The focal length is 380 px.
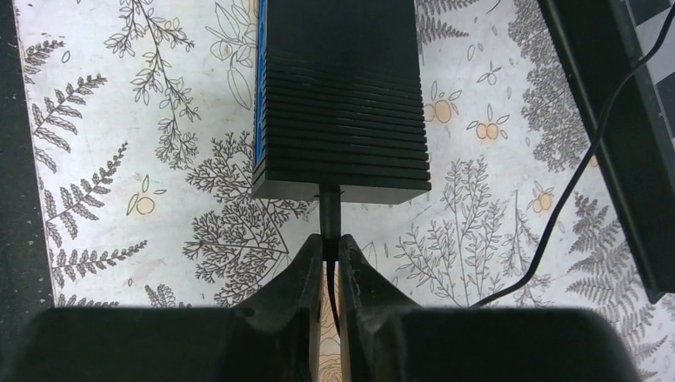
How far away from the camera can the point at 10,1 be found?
146 mm

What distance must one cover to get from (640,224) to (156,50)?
1.031 ft

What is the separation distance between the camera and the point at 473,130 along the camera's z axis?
22.3cm

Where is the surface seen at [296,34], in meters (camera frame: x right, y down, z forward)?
(-0.016, -0.059, 0.143)

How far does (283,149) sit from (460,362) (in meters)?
0.11

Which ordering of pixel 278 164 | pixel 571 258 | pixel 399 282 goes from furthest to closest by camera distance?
pixel 571 258 > pixel 399 282 > pixel 278 164

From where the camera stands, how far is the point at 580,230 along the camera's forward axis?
25.4 centimetres

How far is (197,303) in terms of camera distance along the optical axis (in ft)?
0.56

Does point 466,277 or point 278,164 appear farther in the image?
point 466,277

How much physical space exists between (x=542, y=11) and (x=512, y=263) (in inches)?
6.35

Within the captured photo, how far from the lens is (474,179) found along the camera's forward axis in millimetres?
223

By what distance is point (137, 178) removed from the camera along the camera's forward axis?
6.34 inches

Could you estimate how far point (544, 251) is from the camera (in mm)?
242

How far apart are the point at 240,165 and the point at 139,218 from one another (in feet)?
0.16

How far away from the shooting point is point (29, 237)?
0.487 ft

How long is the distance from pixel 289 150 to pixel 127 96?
0.270 feet

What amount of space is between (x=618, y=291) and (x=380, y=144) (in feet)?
0.78

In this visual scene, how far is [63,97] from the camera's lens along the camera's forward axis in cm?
15.2

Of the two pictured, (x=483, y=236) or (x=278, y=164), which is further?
(x=483, y=236)

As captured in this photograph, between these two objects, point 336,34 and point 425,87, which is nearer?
point 336,34

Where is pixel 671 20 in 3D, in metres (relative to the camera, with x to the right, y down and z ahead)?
(0.200, -0.102, 0.228)

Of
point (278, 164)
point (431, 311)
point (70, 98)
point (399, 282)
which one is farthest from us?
point (399, 282)

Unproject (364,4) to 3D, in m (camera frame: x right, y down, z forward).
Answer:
(0.011, -0.077, 0.156)
